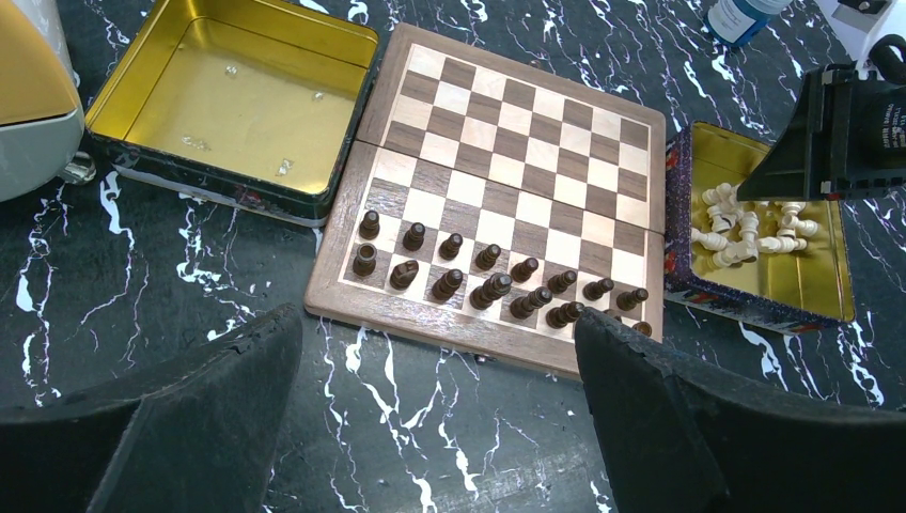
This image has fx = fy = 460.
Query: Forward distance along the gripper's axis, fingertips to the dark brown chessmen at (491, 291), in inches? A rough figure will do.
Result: 4 inches
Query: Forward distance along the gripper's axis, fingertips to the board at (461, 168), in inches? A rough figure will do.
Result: 9 inches
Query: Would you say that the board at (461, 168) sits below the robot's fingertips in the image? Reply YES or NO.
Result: NO
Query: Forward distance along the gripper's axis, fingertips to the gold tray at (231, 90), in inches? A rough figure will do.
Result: 11 inches
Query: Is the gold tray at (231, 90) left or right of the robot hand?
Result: Left
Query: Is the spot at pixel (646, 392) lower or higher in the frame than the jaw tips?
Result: Lower
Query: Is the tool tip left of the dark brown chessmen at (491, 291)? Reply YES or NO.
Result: YES
